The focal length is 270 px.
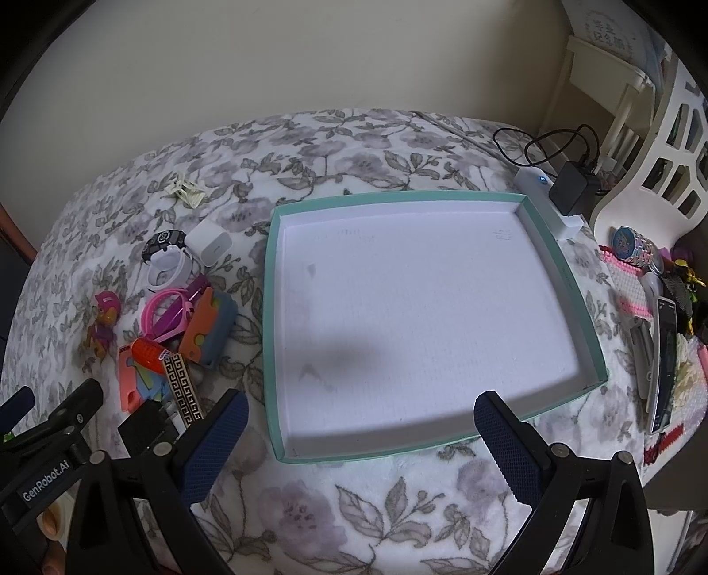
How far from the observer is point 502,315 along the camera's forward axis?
230 mm

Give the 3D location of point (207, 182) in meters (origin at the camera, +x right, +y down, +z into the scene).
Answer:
(-0.222, -0.188, 0.322)

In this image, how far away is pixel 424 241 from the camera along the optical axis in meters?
0.27

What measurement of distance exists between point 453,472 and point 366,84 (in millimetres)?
598

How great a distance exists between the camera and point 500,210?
0.29m

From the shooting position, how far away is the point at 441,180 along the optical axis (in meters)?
0.31

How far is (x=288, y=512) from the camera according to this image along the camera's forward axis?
0.16 metres

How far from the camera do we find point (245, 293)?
0.25 meters

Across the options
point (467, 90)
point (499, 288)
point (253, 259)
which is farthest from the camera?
point (467, 90)

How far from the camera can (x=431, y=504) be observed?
0.17 m

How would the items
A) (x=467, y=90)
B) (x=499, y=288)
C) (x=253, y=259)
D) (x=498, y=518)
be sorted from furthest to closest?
(x=467, y=90) > (x=253, y=259) > (x=499, y=288) > (x=498, y=518)

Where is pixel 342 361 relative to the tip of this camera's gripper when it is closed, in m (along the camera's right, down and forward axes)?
(-0.014, 0.003, 0.087)

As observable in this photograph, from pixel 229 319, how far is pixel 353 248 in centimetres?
13.5

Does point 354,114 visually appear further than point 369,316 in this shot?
Yes

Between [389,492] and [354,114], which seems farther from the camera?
[354,114]

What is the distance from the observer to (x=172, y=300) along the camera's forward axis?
24.7 cm

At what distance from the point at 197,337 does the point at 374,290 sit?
16.5 cm

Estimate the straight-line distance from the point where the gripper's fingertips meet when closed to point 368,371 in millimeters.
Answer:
84

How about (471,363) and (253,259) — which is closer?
(471,363)

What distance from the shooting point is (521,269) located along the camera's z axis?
0.827 feet

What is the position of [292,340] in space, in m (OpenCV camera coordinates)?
(-0.056, 0.024, 0.225)

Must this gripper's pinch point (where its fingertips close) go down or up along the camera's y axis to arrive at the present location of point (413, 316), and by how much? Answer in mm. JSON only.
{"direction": "up", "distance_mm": 32}

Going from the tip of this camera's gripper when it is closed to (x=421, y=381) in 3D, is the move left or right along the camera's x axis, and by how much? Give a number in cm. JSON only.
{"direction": "right", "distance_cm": 4.9}

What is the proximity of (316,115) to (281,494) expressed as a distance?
55.7 centimetres

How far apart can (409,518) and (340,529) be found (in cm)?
5.3

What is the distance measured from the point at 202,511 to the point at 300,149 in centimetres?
46.1

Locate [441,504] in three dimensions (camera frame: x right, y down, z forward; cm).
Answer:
(6.4, 14.9, 16.5)
